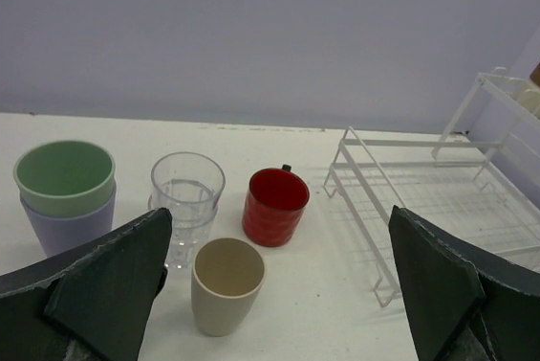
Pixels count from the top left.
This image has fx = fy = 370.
Someone faces the lens and wants the lavender tumbler. Starting from the beige cup, which way should they reach, their right or left? Right
Scanning the photo from its left edge to its right, does the centre come after or before the lavender tumbler? After
